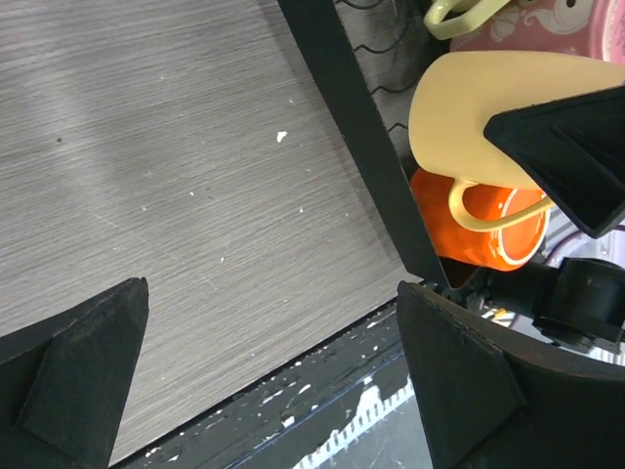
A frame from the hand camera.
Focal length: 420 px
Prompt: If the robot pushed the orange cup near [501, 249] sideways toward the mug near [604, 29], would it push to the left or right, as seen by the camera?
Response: Right.

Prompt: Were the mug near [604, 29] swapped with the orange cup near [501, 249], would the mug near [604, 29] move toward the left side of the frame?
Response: Yes.

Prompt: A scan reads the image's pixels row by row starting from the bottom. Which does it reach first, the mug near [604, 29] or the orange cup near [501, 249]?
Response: The orange cup.

